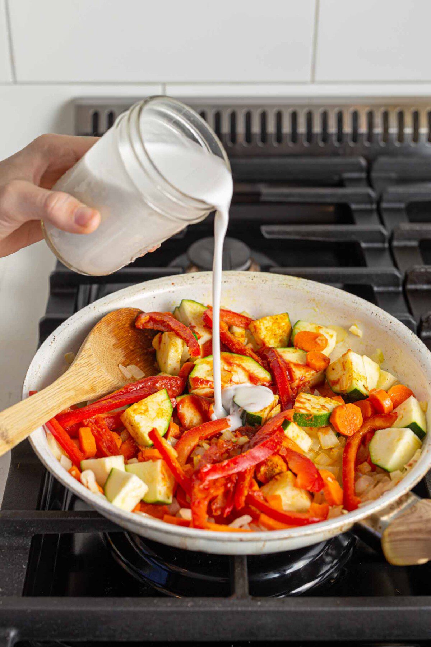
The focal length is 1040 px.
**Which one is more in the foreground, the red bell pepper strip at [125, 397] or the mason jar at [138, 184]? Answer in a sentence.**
Checking the red bell pepper strip at [125, 397] against the mason jar at [138, 184], the one with less depth is the mason jar.

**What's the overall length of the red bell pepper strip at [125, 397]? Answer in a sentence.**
Measured along its longest side, the red bell pepper strip at [125, 397] is about 93 mm.

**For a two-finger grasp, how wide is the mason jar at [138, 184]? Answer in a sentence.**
Side to side, the width of the mason jar at [138, 184] is about 78 mm.

